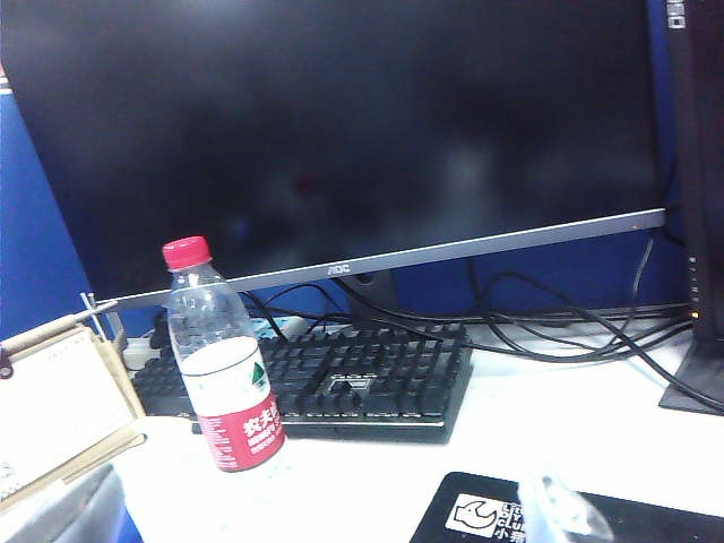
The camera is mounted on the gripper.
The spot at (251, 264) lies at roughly 562 millimeters from the camera.
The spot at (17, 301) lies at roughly 759 millimeters from the camera.
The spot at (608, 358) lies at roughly 515 millimeters from the camera.
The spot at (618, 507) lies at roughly 345 millimeters from the camera.
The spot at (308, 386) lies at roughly 520 millimeters from the camera.
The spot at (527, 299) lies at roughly 646 millimeters from the camera.
